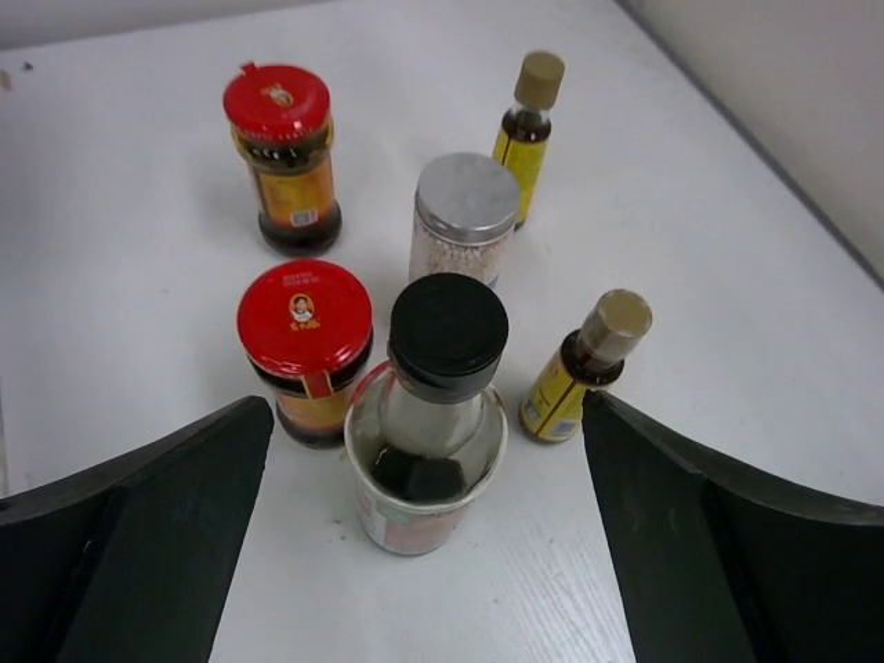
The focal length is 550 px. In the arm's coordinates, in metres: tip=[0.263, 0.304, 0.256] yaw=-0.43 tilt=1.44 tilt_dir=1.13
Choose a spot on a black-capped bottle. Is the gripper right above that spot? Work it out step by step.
Black-capped bottle: pixel (448, 336)
Spot straight below the gripper: (425, 406)
Gap right in the image ~ 0.004 m
Gap up in the image ~ 0.012 m
Image right, in the arm's axes = (cos(yaw), sin(yaw)) = (cos(-0.43), sin(-0.43)) = (0.909, -0.417)
Image up, in the arm's axes = (-sin(yaw), cos(yaw)) = (0.417, 0.909)
Move = gap right * image right + gap up * image up = 0.004 * (0.909, -0.417) + 0.012 * (0.417, 0.909) = (0.009, 0.009) m
New position = tip + move = (0.263, 0.304) + (0.009, 0.009) = (0.272, 0.313) m
Distance to move = sqrt(0.009**2 + 0.009**2) = 0.013 m
Lined up (within 0.02 m)? 0.013 < 0.02, so yes
